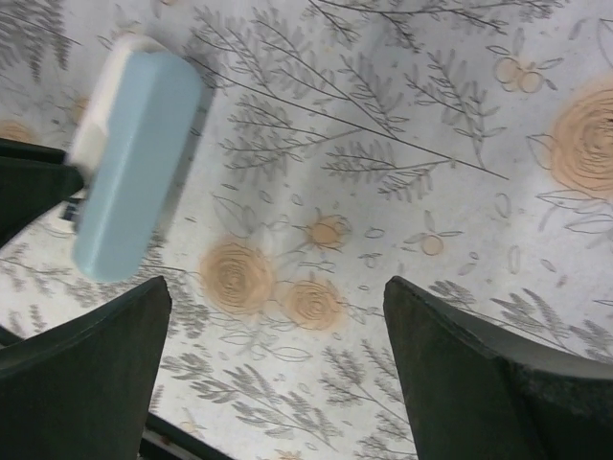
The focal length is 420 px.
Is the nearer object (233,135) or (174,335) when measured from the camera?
(233,135)

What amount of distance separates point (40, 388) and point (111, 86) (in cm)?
14.2

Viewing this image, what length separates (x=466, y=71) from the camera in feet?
0.568

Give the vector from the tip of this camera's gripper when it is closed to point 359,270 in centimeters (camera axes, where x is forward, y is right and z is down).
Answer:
(5.3, 3.6, 0.0)

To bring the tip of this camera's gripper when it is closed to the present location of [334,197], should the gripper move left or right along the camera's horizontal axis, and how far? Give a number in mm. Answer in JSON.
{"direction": "right", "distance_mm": 24}

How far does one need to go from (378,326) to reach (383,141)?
0.089m

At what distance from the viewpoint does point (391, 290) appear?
0.144m

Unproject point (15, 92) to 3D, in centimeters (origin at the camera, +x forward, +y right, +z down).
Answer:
(21.5, -15.9, -7.5)

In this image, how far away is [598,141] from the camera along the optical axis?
0.170 metres

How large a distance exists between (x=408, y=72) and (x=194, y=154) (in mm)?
106

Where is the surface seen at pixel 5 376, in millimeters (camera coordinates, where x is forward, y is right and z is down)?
(60, -47, 23)

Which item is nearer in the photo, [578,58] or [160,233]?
[578,58]

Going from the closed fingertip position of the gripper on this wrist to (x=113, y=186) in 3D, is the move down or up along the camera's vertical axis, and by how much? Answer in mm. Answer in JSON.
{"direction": "up", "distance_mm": 38}

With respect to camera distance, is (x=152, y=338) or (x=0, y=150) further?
(x=0, y=150)

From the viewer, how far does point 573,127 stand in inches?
6.73

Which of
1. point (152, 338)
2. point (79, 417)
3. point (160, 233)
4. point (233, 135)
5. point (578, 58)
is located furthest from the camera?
point (160, 233)

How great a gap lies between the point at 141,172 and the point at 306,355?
0.123 meters

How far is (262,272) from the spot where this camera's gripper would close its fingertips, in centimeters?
6.4

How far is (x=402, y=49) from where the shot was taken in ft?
0.576

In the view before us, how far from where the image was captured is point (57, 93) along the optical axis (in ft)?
0.689

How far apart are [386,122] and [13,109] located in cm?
20.0

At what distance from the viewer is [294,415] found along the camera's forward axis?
227 millimetres

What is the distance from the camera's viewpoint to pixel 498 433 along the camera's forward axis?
0.074 metres

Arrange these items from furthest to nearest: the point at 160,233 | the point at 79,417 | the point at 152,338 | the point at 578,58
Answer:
1. the point at 160,233
2. the point at 578,58
3. the point at 152,338
4. the point at 79,417

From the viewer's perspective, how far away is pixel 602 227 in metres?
0.177

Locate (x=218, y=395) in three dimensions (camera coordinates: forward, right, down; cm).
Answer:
(23.4, -5.1, 9.5)

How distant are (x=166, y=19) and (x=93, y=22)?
40 millimetres
